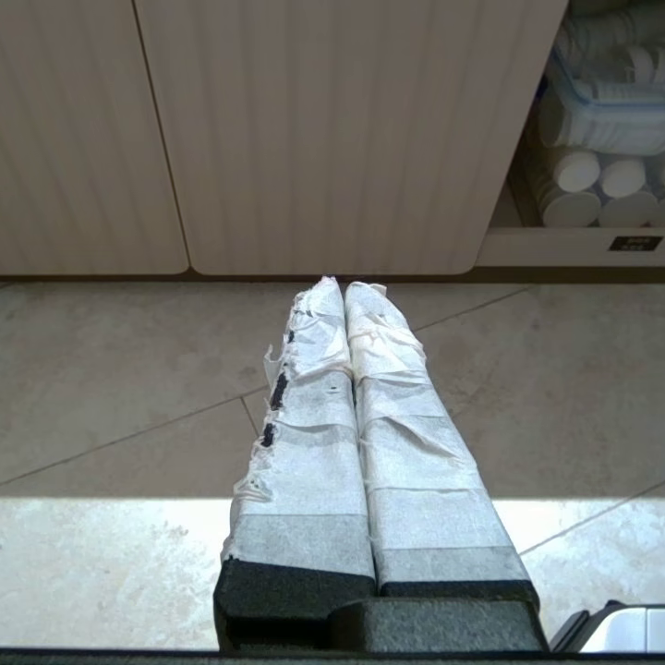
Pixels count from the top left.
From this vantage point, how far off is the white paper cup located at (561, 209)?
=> Roughly 35.3 in.
